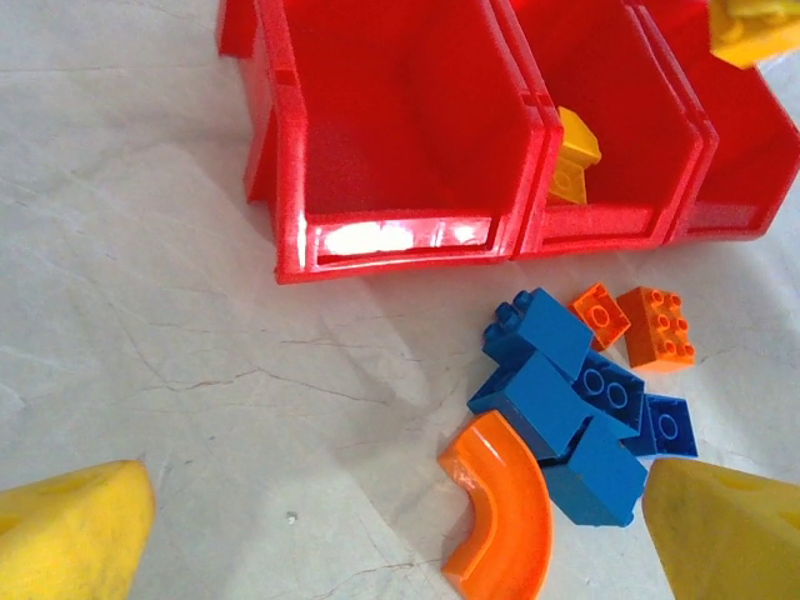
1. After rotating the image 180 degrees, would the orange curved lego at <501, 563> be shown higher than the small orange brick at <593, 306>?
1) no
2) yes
2
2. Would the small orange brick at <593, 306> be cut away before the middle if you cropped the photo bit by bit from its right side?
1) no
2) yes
2
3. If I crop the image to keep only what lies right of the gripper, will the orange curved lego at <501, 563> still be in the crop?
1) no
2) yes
2
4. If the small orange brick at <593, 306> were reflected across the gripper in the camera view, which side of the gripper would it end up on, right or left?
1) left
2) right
1
